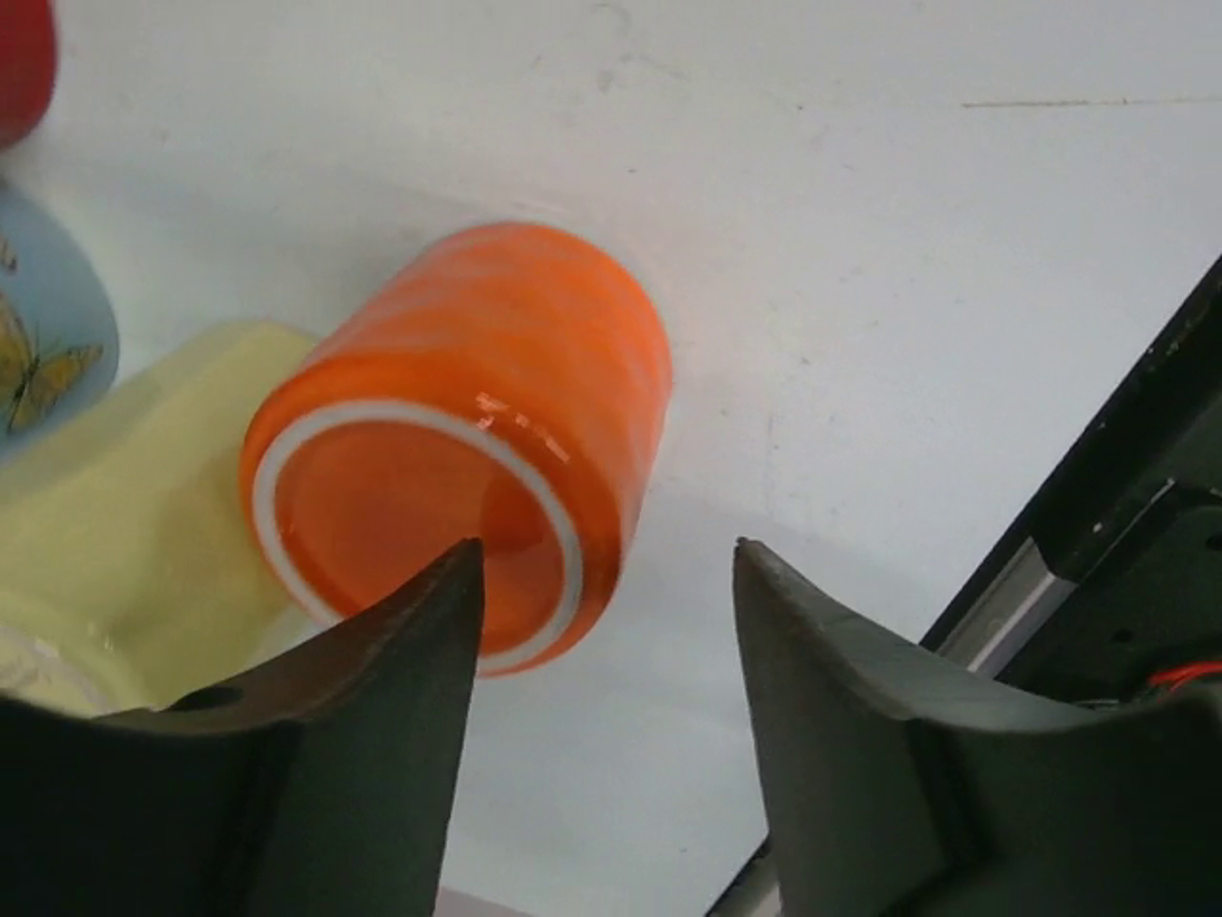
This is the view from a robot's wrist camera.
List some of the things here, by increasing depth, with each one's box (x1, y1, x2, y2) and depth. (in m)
orange mug: [241, 224, 672, 674]; 0.135 m
blue butterfly cup: [0, 180, 118, 462]; 0.214 m

